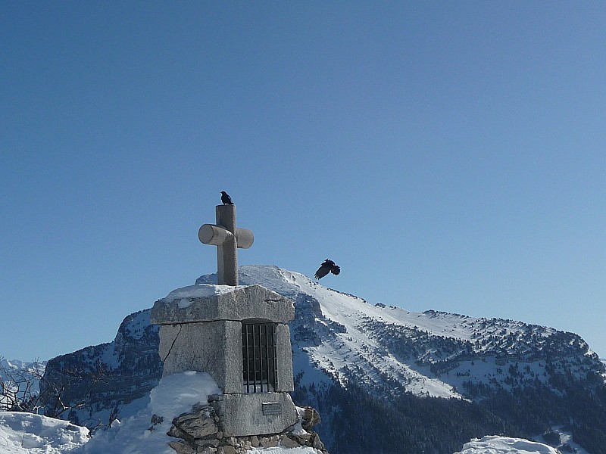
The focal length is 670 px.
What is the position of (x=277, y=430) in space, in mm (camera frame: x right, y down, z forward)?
(-323, 2595, 8516)

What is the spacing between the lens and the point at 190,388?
7992 mm

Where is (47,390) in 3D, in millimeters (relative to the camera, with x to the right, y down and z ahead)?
(-6124, 3929, 16047)

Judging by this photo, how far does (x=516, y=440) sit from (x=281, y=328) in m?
4.44

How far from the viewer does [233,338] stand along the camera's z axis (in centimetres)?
824

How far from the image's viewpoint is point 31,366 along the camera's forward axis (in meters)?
18.4

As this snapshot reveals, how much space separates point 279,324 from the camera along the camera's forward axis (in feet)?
29.1

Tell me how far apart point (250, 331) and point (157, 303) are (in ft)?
4.10

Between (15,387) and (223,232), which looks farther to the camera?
(15,387)

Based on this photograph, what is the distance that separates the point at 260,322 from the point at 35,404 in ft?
34.0

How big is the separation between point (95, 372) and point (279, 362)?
9849mm

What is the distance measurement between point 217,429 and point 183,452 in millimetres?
479

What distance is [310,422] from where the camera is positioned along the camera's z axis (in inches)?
354

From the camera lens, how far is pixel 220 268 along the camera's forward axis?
9.27 metres

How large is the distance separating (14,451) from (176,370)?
2138 millimetres

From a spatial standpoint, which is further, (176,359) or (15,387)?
(15,387)

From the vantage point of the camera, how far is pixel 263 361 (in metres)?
8.70

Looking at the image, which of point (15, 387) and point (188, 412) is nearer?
point (188, 412)

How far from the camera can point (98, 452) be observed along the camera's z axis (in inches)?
307

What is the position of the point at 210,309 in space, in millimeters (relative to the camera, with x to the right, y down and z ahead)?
(-1132, 1003, 8172)

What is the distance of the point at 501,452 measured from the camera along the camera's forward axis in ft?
32.4
